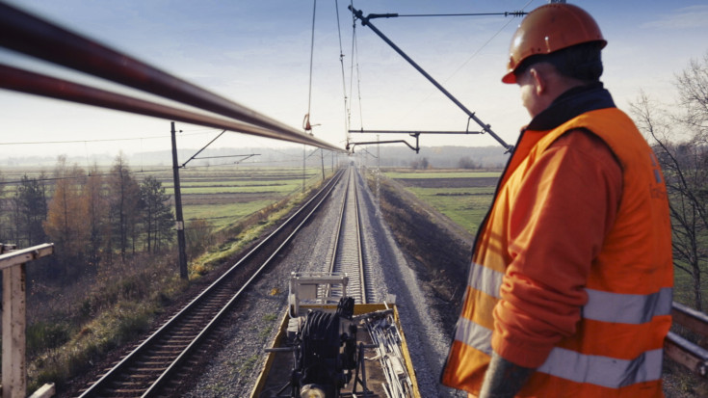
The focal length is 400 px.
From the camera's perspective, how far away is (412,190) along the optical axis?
207 feet

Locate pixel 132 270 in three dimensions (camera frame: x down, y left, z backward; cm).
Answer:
(419, 1303, -2323)

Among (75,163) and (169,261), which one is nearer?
(169,261)

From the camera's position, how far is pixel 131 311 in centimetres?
1108

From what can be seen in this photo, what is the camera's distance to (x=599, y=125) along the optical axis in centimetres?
127

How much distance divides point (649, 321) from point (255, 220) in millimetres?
30592

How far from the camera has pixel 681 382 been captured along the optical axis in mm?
9883

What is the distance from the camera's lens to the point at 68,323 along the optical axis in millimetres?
13164

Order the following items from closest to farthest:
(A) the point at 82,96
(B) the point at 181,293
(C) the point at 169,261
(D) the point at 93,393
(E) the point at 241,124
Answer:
(A) the point at 82,96 → (E) the point at 241,124 → (D) the point at 93,393 → (B) the point at 181,293 → (C) the point at 169,261

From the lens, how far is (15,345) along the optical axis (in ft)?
7.26

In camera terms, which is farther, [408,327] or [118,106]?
[408,327]

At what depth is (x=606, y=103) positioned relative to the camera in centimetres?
142

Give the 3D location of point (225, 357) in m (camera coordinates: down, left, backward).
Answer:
(3.39, 2.75, -8.48)

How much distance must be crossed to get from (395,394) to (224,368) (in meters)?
4.27

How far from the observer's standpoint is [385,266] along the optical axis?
607 inches

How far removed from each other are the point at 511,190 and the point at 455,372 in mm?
787

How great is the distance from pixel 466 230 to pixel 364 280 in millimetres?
20175

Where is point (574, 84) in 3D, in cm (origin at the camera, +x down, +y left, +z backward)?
(-43, -82, -147)

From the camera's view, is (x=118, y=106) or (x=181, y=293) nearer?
(x=118, y=106)

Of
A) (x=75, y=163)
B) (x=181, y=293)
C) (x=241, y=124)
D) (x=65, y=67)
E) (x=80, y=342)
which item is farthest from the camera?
(x=75, y=163)

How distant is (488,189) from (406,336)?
59713 mm

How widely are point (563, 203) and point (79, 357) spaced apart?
1021 centimetres

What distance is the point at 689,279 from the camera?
20016mm
